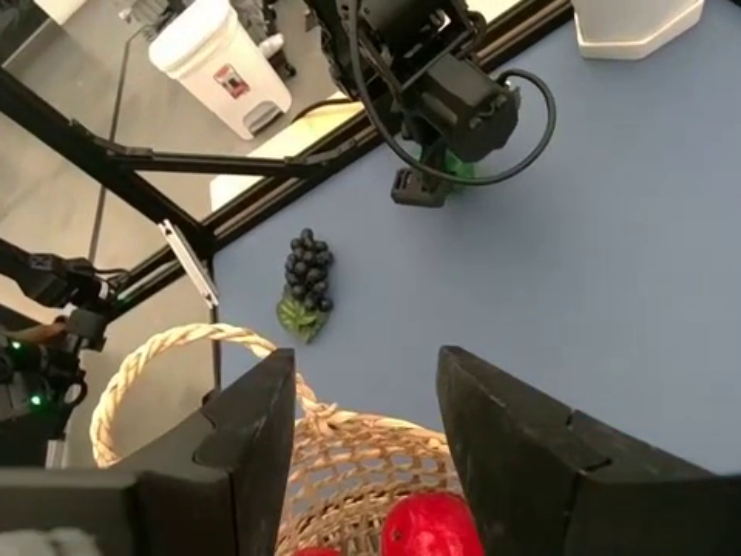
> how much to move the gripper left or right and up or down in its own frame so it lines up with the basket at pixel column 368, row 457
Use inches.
right 1.3; down 9.1
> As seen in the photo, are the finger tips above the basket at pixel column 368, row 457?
yes
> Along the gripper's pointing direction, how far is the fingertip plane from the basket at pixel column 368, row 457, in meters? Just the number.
0.246
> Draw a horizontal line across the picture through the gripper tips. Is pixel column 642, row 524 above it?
no
